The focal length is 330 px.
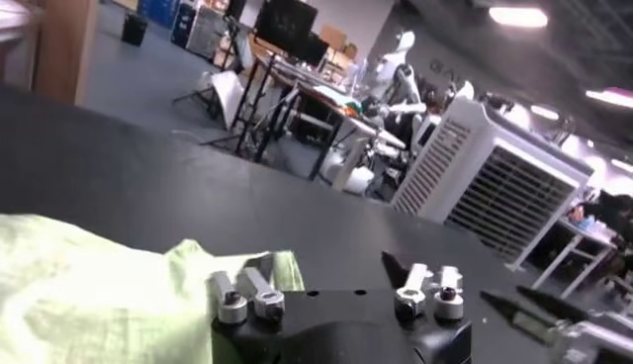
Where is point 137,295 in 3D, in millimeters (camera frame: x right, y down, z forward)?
(-142, 89, 255)

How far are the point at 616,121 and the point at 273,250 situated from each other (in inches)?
262.40

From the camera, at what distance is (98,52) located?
3.35 meters

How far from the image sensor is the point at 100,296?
0.24 metres

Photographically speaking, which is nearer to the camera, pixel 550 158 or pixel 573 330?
pixel 573 330

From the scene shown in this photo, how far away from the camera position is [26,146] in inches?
14.05

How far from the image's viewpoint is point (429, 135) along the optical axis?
206.5 centimetres

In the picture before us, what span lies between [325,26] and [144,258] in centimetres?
715.8

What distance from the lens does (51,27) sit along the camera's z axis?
0.86 metres

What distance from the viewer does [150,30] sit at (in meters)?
5.67

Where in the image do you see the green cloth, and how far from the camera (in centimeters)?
(90,296), 23.5 centimeters

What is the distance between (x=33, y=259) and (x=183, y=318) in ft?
0.39

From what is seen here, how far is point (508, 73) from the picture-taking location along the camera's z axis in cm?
557.4

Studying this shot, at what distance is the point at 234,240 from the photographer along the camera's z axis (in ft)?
1.27

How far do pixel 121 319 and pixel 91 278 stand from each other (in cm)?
4.8

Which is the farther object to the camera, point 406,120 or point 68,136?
point 406,120

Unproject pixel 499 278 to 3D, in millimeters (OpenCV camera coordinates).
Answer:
(394, 205, 695)

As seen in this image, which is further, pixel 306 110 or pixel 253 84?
pixel 306 110
